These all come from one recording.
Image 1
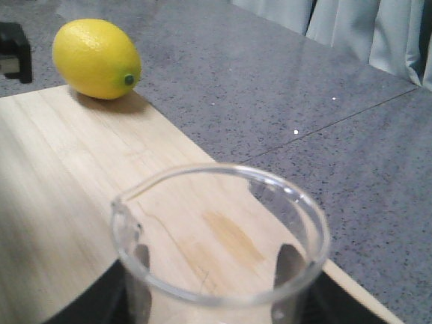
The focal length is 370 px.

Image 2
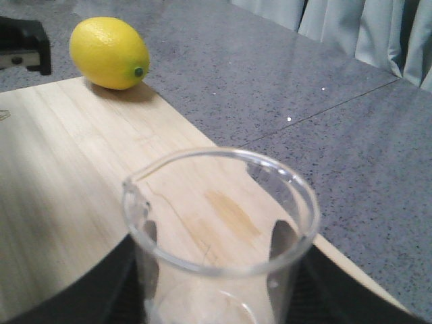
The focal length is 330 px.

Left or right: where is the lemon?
left
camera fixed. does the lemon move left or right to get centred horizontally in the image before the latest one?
right
